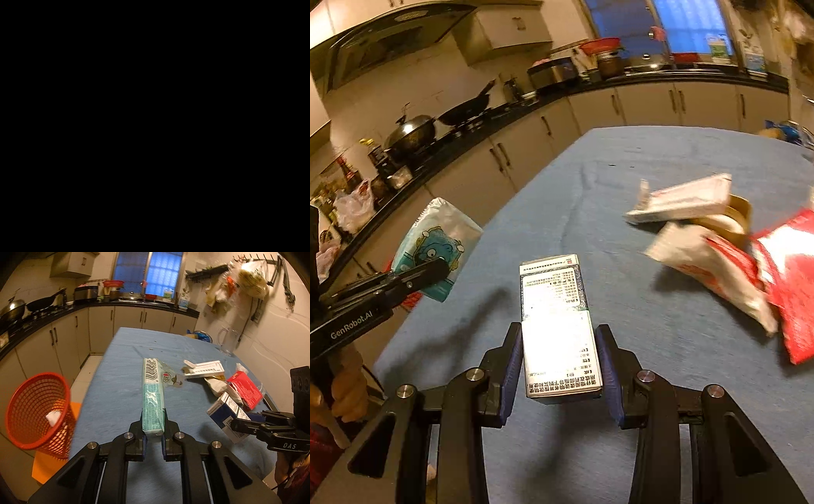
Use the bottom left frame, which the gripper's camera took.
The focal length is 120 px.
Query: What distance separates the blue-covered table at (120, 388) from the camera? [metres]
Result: Approx. 0.24 metres.
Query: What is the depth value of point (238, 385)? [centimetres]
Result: Approx. 28 centimetres.
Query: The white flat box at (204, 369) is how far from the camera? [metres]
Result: Approx. 0.31 metres.
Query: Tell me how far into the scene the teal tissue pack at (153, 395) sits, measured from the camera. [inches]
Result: Approx. 4 inches.
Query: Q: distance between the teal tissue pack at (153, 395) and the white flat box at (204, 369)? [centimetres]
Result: Approx. 25 centimetres.
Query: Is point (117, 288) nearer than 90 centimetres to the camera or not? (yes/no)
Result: No.
